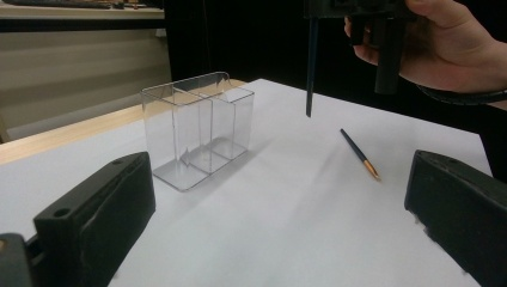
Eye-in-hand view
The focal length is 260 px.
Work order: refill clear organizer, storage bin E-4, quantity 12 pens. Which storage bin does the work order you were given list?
The work order lists storage bin E-4.

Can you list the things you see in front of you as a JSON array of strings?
["clear divided organizer", "slim dark pen or brush", "white work surface", "person's hand", "dark handheld device", "black gripper fingers"]

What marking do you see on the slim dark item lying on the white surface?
It has a gold or copper-coloured section near one end.

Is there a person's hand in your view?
Yes, a hand is visible at the upper right.

Please work out how wide the object at (x=197, y=128) is. I need it in meters. Number only.
0.13

